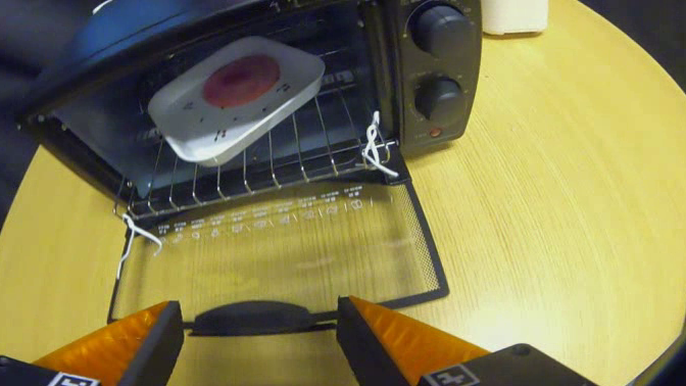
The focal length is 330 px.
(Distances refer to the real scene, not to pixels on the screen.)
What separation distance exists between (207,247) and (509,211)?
0.891ft

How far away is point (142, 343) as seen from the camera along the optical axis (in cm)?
9.6

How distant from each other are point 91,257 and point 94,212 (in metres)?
0.073

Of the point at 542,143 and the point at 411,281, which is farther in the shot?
the point at 542,143

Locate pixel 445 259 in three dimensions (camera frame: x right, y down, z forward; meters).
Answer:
(0.083, 0.060, 0.254)

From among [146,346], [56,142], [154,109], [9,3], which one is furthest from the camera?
[9,3]

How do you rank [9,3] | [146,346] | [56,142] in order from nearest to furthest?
[146,346]
[56,142]
[9,3]

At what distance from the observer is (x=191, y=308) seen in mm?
253

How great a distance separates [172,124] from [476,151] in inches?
11.29

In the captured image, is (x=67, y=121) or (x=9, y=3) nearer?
(x=67, y=121)

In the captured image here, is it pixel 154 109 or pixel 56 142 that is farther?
pixel 154 109

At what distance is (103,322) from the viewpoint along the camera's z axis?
24.8cm

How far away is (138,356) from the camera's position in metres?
0.086

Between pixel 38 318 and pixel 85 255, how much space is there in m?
0.124

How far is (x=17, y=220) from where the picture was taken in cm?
35.6

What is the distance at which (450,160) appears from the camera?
0.304 metres

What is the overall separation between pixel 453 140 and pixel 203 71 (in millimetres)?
267

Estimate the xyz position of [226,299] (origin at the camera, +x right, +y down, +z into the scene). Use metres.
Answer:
(-0.093, 0.105, 0.256)

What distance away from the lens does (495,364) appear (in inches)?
3.13

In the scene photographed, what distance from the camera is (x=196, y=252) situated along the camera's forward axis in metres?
0.284

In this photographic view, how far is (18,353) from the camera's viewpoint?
218 mm

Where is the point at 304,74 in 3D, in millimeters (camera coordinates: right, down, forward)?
(-30, -118, 273)

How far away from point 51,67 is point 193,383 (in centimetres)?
32.8
